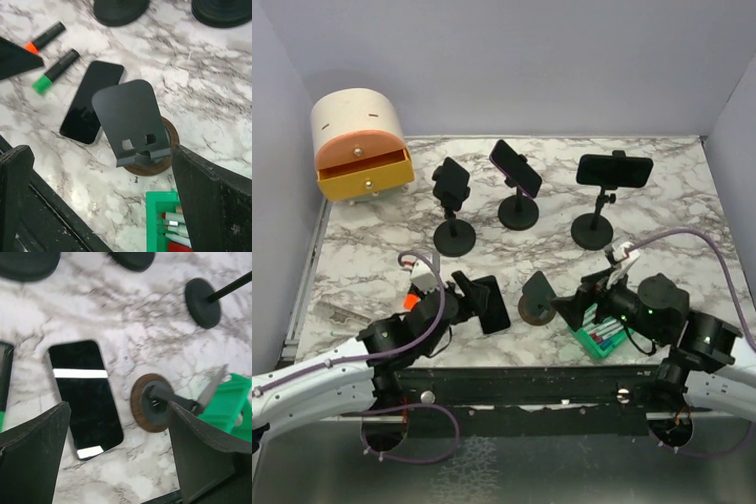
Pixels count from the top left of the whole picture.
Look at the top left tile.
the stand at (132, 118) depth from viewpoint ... 270 mm
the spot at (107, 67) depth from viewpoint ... 409 mm
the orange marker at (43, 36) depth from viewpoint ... 468 mm
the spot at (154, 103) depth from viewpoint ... 259 mm
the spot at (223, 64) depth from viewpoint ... 373 mm
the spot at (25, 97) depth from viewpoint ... 443 mm
